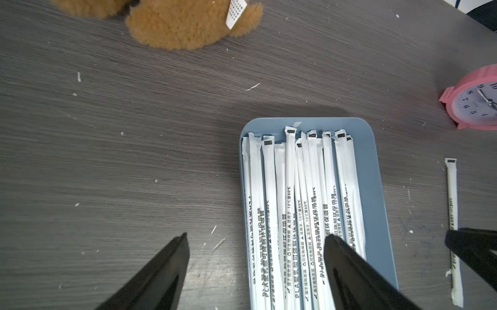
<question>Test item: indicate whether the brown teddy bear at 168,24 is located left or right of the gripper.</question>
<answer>Left</answer>
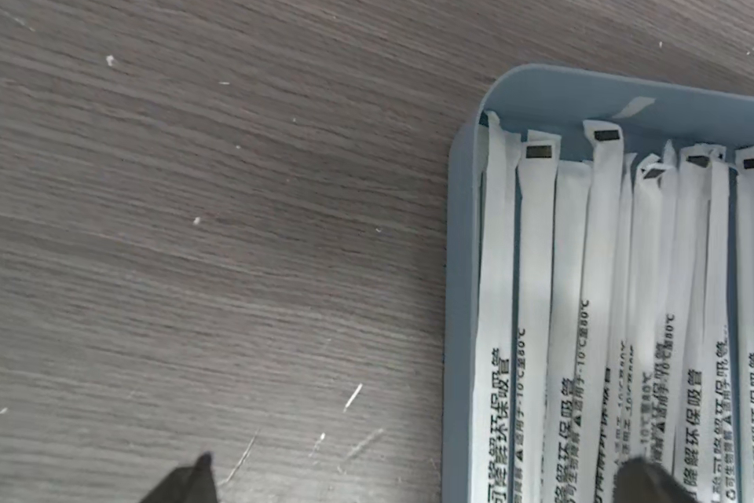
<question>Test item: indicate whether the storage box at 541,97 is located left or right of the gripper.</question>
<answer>Right</answer>
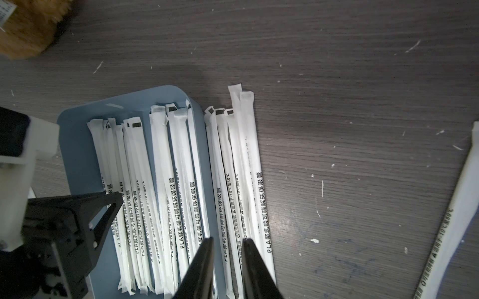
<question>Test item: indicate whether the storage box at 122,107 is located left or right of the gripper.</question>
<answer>Left</answer>
